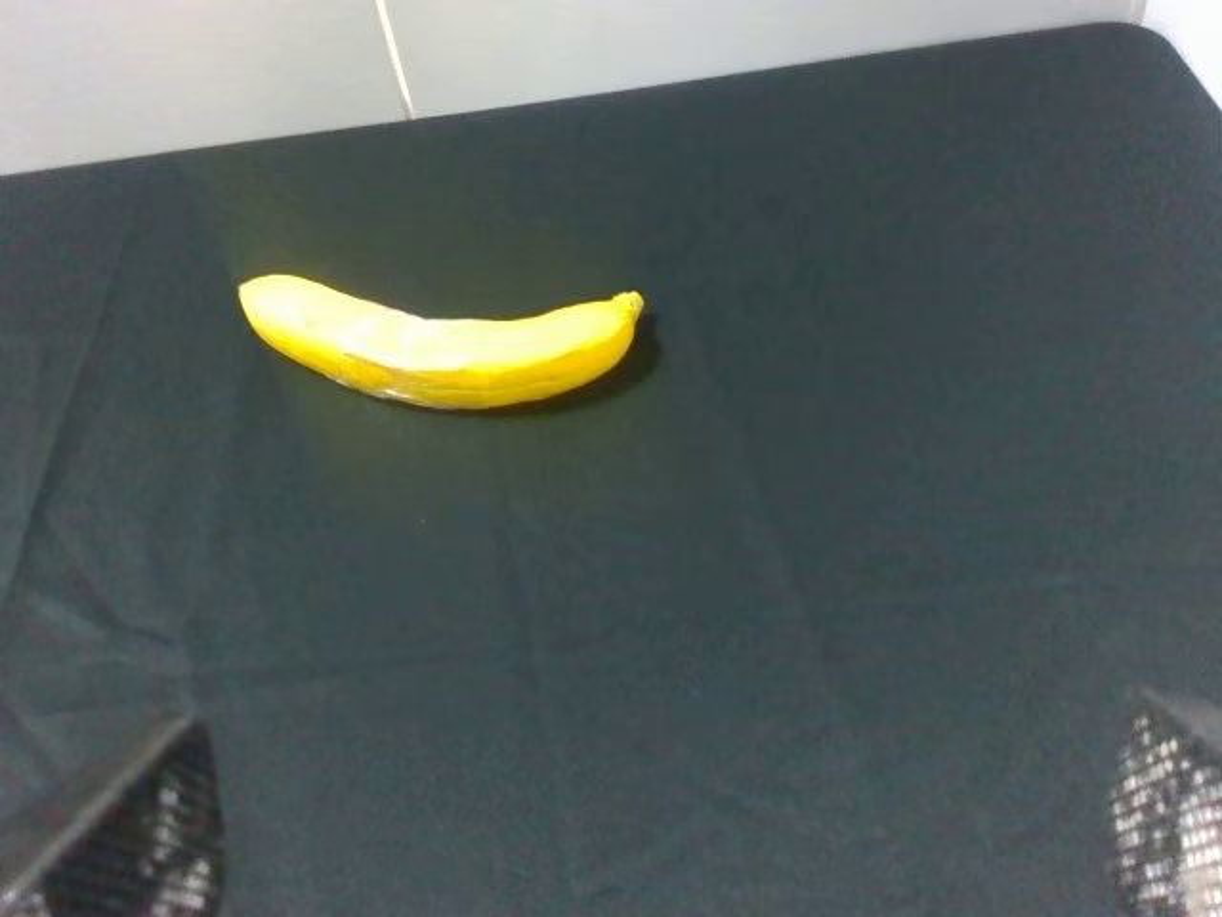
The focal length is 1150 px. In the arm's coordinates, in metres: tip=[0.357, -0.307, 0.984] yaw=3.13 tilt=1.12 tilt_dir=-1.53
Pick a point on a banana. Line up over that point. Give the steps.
Banana: pixel (442, 348)
Spot straight below the gripper: below the image
Error right in the image ~ -0.097 m
Error up in the image ~ 0.309 m
Image right, in the arm's axes = (cos(yaw), sin(yaw)) = (cos(3.13), sin(3.13)) = (-1.000, 0.012)
Image up, in the arm's axes = (-sin(yaw), cos(yaw)) = (-0.012, -1.000)
Move = error right * image right + error up * image up = -0.097 * (-1.000, 0.012) + 0.309 * (-0.012, -1.000) = (0.093, -0.310) m
New position = tip + move = (0.357, -0.307) + (0.093, -0.310) = (0.450, -0.617) m
Distance to move = sqrt(0.093**2 + (-0.310)**2) = 0.324 m
Already lined up (within 0.02 m)? 0.324 >= 0.02, so no
